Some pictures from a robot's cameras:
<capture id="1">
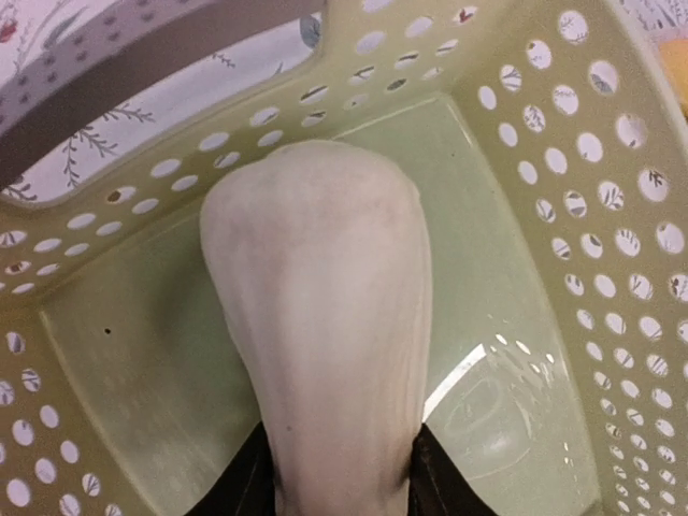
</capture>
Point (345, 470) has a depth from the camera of 7.0 centimeters.
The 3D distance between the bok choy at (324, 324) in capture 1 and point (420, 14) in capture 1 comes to 7.4 centimeters.
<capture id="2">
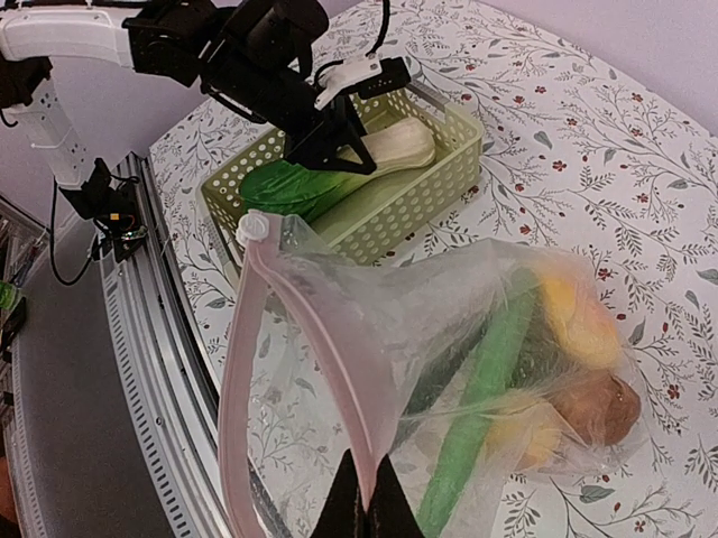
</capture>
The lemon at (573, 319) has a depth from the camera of 27.3 centimeters.
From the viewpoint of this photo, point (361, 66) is 33.5 centimeters away.
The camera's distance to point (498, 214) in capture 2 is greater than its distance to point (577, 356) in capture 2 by 12.9 centimeters.
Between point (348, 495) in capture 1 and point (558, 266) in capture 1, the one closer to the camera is point (348, 495) in capture 1.
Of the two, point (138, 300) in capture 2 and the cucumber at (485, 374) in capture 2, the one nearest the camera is the cucumber at (485, 374) in capture 2.
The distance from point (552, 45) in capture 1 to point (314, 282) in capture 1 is 8.7 centimeters.
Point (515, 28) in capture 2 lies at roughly 53.0 centimeters from the camera.
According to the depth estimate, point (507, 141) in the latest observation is 43.3 centimeters from the camera.
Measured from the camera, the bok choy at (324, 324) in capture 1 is 7.2 centimeters away.
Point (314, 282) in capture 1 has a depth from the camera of 7.2 centimeters.
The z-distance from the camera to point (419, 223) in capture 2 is 40.6 centimeters.
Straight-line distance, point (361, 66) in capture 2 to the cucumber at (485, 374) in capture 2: 29.5 centimeters.
